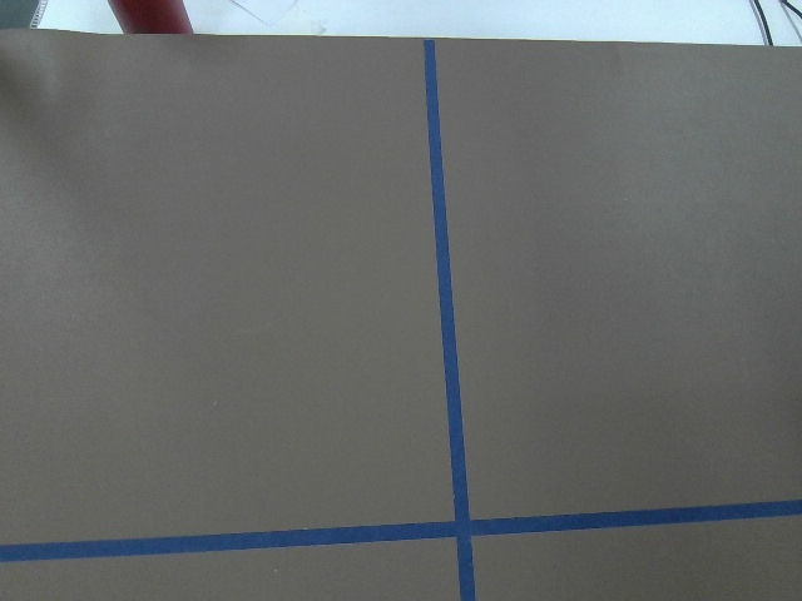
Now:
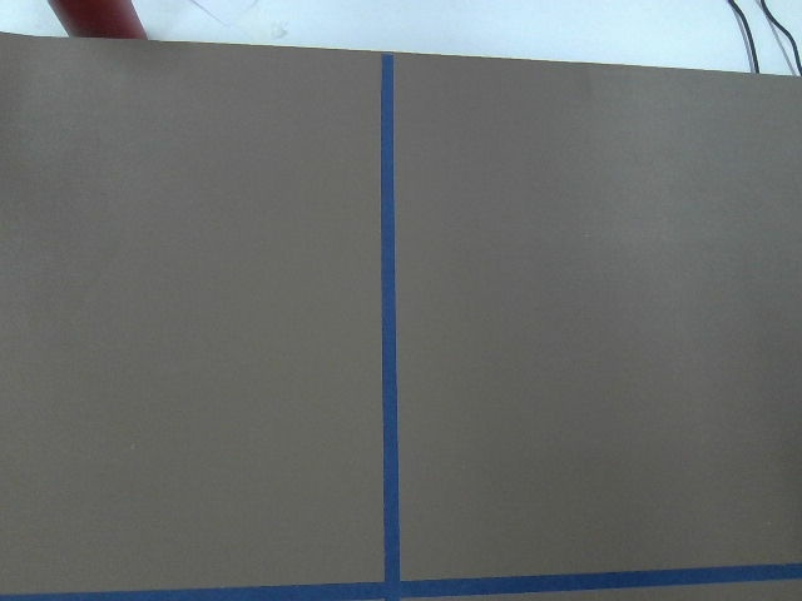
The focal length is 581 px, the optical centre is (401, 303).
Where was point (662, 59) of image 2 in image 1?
[680, 41]
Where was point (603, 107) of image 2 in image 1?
[633, 81]
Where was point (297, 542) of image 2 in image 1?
[372, 487]
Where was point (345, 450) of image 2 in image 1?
[411, 401]
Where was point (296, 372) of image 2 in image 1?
[362, 331]
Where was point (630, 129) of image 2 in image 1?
[660, 101]
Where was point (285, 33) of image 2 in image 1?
[324, 30]
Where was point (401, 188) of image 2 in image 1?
[449, 161]
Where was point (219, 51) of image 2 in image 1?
[274, 42]
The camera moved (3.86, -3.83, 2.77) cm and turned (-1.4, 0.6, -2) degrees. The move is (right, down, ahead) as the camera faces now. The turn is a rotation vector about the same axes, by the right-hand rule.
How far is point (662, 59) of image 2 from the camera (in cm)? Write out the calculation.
Same point in image 1: (680, 41)
Lens distortion: small
With the camera's turn undone = (680, 41) rotated by (1.4, -0.6, 2) degrees = (685, 35)
Parallax in y = 35 - 59 = -24 px
Pixels from centre = 35 - 303 = -268 px
Depth = (focal length * move down - pixels from centre * move ahead) / parallax = (581 * (-3.83) - (-268) * 2.77) / (-24) = (-2225.23 - (-742.36)) / (-24) = -1482.87 / (-24) = 61.8 cm
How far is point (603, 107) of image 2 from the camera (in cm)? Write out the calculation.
Same point in image 1: (633, 81)
Lens distortion: small
With the camera's turn undone = (633, 81) rotated by (1.4, -0.6, 2) degrees = (636, 74)
Parallax in x = 636 - 603 = 33 px
Pixels from centre = 636 - 401 = 235 px
Depth = (focal length * move right - pixels from centre * move ahead) / parallax = (581 * 3.86 - 235 * 2.77) / 33 = (2242.66 - 650.95) / 33 = 1591.71 / 33 = 48.2 cm
